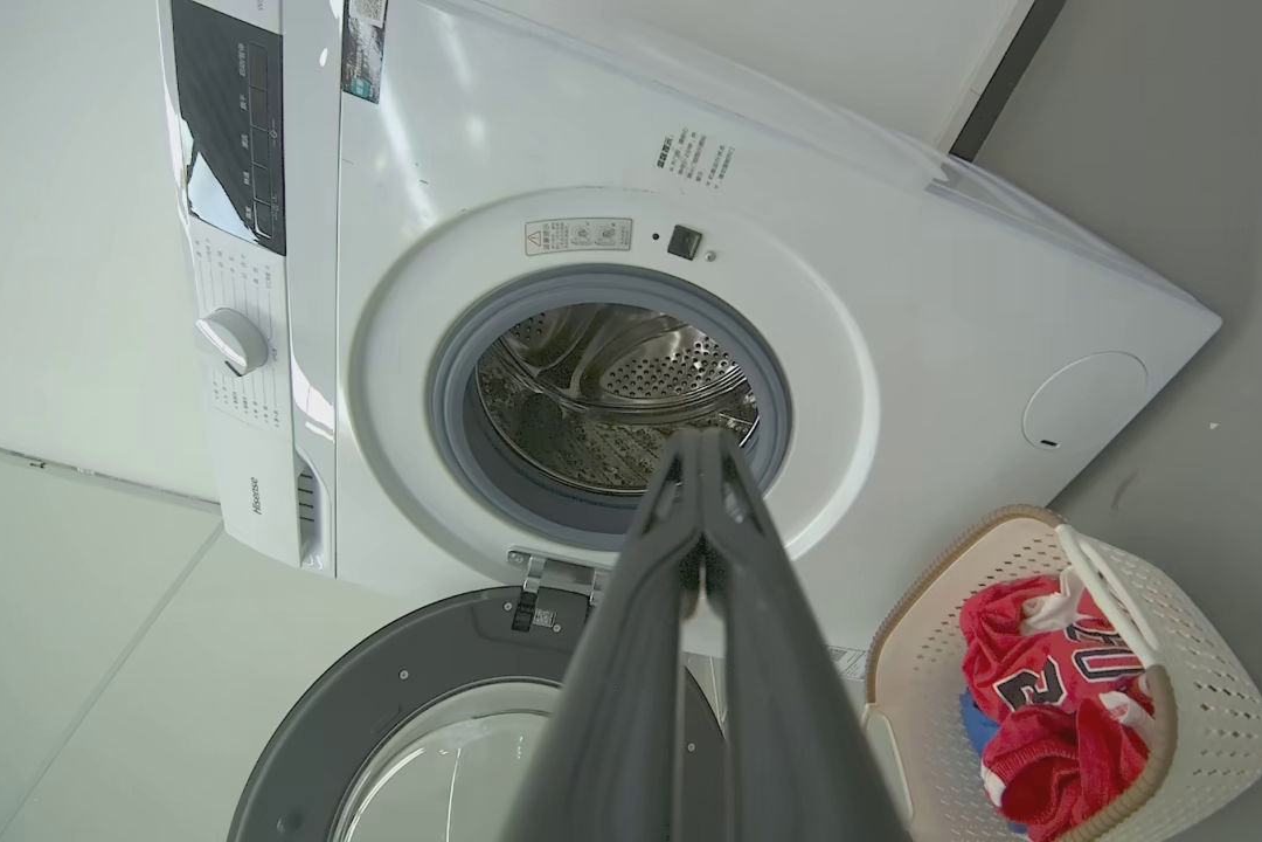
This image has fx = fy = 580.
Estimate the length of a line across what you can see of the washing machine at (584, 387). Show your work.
Physical size: about 90.5 cm
Opposite edges: (208, 425), (1218, 325)
Size in the image = sqrt((1218 - 208)^2 + (425 - 325)^2) = 1015 px
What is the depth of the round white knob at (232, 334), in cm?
43.3
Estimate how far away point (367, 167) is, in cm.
38.5
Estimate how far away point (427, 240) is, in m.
0.421
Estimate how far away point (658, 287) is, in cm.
46.1
